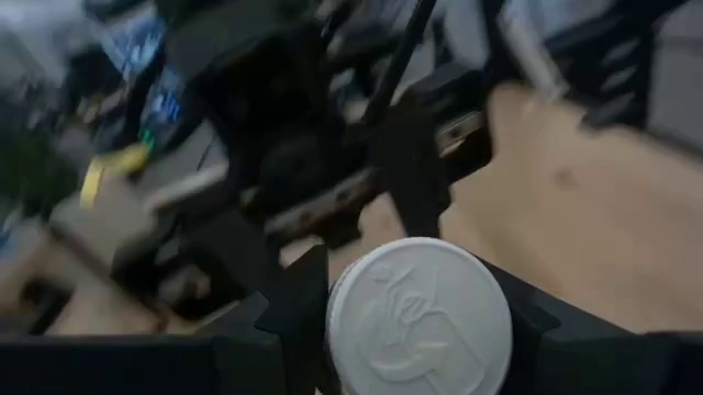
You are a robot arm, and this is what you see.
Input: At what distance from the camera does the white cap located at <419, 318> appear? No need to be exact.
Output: roughly 0.07 m
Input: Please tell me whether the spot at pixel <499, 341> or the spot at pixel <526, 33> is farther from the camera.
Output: the spot at pixel <526, 33>
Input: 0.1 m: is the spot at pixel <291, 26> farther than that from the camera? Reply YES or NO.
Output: YES
